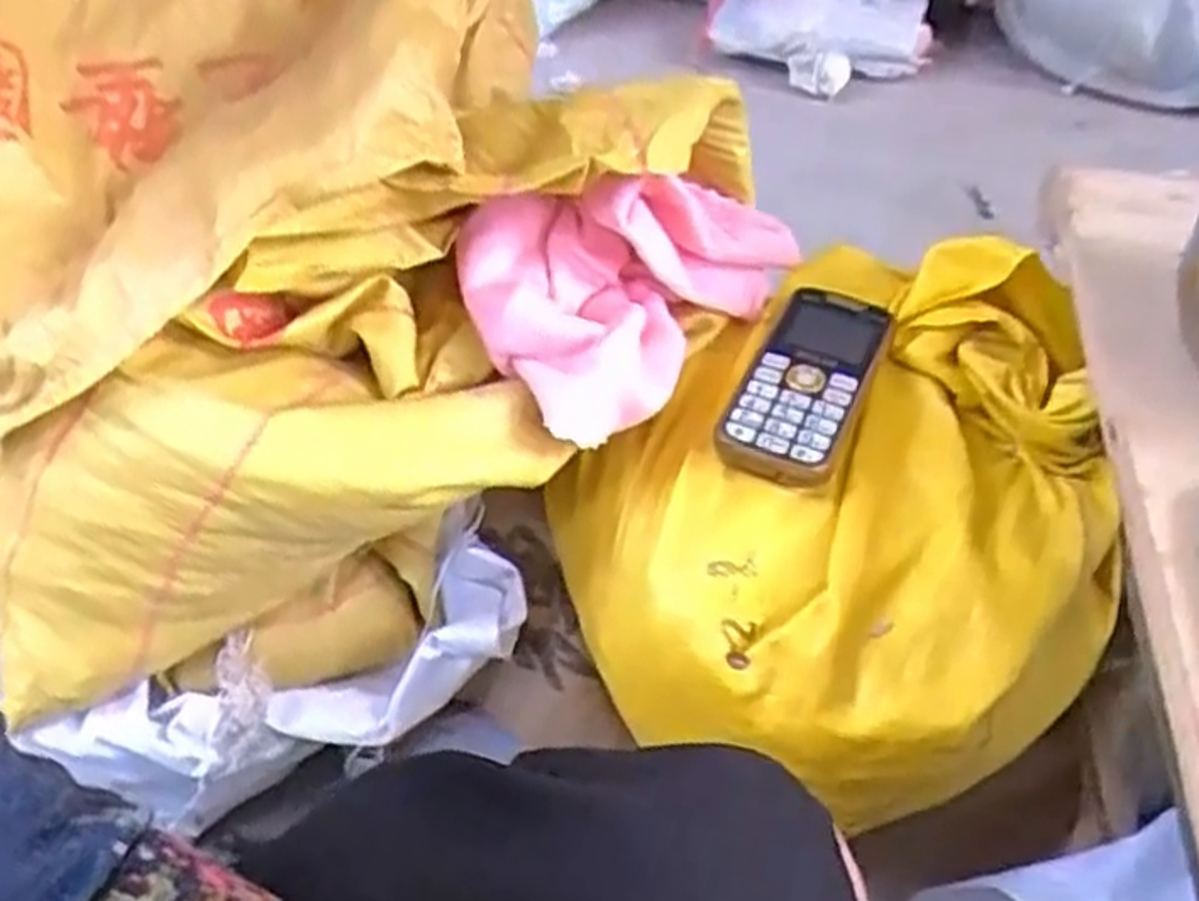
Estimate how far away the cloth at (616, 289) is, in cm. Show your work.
Edge pixels: (455, 260), (798, 260)
Actual size ≈ 17.8 cm
Size in pixels = 798 − 455 = 343 px
Focal length ≈ 1060 px
Distance = focal length × actual size / size in pixels = 1060 × 17.8 / 343 = 55.0 cm
